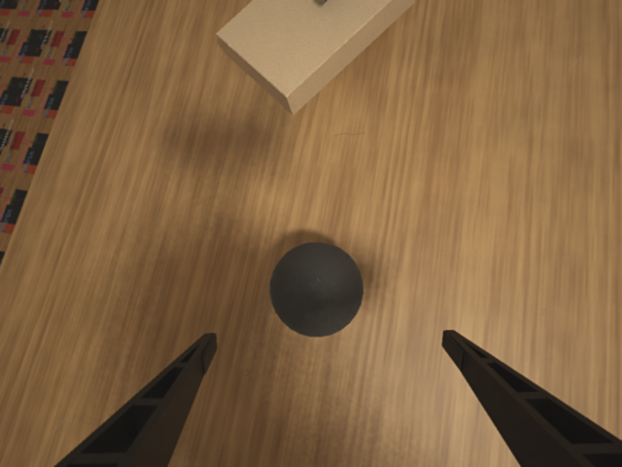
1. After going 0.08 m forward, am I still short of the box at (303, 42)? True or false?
True.
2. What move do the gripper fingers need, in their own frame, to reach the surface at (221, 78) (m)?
Left by 0.094 m, up by 0.151 m, forward by 0.233 m.
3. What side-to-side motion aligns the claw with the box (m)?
Left by 0.011 m.
